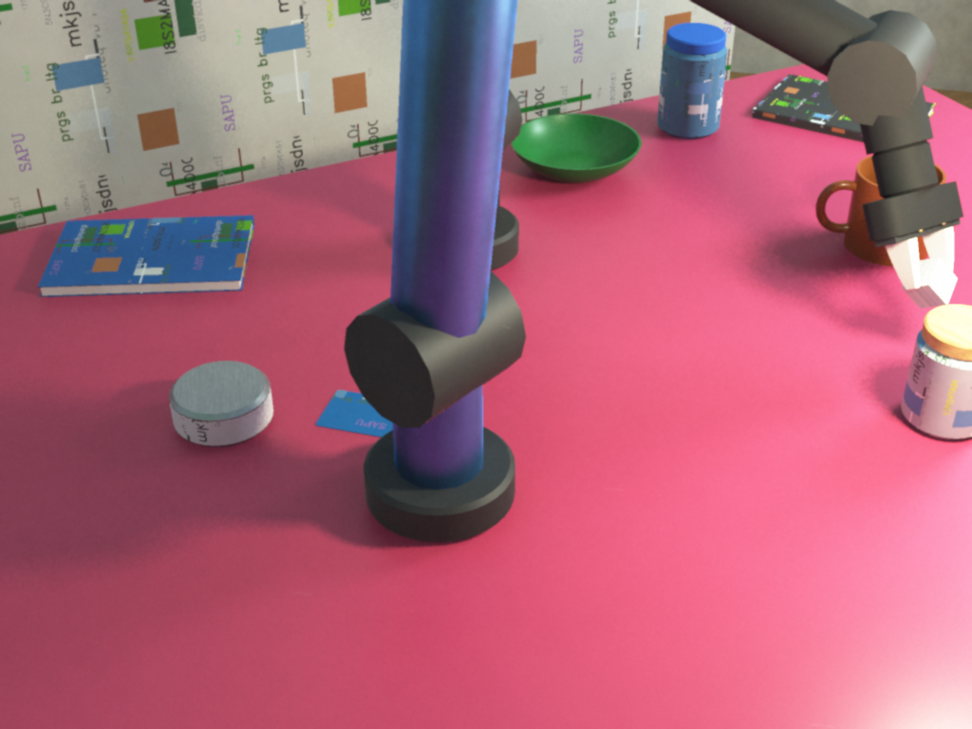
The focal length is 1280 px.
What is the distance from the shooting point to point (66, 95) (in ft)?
5.39

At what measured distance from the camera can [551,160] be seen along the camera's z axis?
4.958 ft

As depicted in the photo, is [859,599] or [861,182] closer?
[859,599]

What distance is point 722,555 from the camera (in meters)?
0.97

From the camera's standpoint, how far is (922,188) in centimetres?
109.9

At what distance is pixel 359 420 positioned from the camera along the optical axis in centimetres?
110.7

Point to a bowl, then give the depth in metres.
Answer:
(576, 146), 1.536 metres

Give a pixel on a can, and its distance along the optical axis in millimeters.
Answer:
(221, 403), 1071 millimeters

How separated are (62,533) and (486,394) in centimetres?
37.4

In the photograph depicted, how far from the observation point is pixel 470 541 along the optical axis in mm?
984

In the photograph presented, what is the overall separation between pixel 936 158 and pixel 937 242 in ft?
1.41

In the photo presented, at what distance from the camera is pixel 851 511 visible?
101.0 cm

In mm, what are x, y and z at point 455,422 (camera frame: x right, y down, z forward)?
(-23, 43, 946)

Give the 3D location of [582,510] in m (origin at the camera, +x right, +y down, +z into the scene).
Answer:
(0.076, 0.115, 1.012)

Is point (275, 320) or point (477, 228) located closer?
point (477, 228)

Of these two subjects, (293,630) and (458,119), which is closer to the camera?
(458,119)

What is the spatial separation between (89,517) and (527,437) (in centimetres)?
36.0

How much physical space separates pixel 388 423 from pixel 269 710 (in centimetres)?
31.5

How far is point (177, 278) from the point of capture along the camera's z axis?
4.199 feet
